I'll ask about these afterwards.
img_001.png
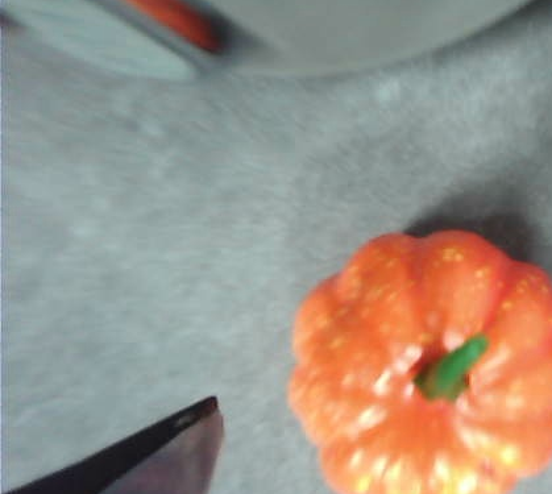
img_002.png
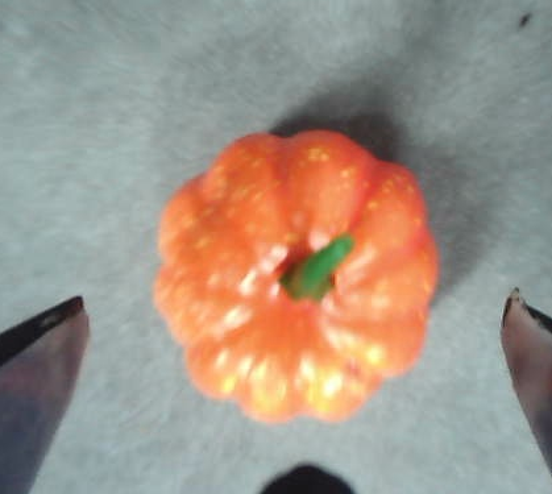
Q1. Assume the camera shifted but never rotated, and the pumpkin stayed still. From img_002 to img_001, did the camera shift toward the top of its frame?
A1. yes

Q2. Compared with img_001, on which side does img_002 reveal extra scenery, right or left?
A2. right

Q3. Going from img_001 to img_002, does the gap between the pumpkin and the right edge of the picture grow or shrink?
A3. grow

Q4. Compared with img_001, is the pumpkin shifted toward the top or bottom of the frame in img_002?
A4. top

